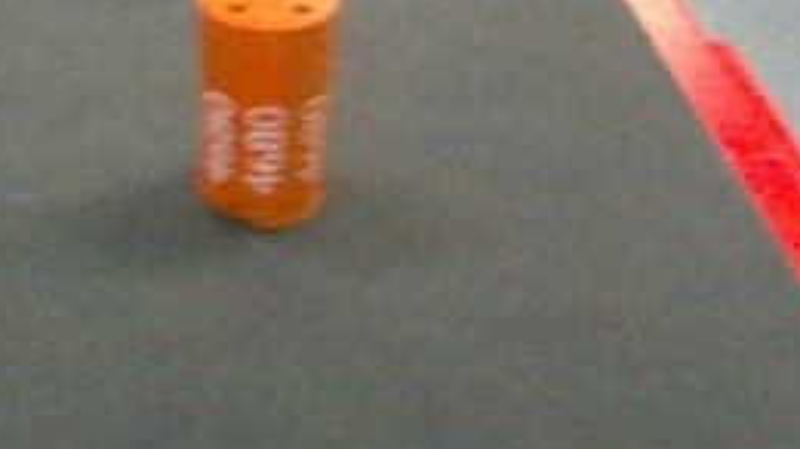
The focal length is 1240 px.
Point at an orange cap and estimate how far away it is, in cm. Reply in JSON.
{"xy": [260, 90], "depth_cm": 39.7}
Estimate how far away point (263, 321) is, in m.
0.40
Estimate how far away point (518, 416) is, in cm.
37.6
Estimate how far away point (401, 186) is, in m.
0.46
